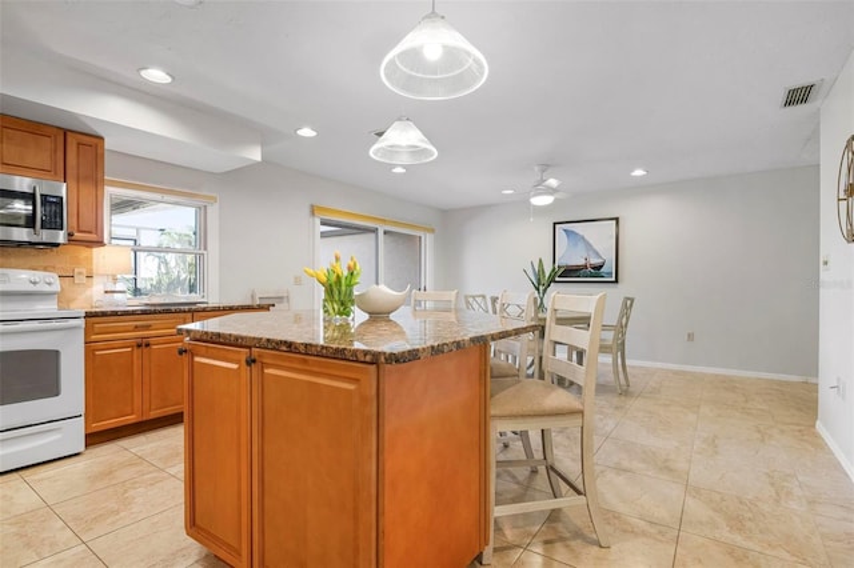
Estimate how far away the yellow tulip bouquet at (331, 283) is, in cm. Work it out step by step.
Endpoints: (335, 252), (334, 318)
Physical size ≈ 32.1 cm
Apparent size = √((335 - 334)² + (318 - 252)²) = 66 px
Focal length ≈ 420 px
Distance from the camera = focal length · physical size / apparent size = 420 · 32.1 / 66 = 204.3 cm
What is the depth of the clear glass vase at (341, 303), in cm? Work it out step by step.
Endpoints: (321, 305), (355, 305)
Physical size ≈ 16.3 cm
Apparent size = 355 - 321 = 34 px
Distance from the camera = focal length · physical size / apparent size = 420 · 16.3 / 34 = 201.4 cm
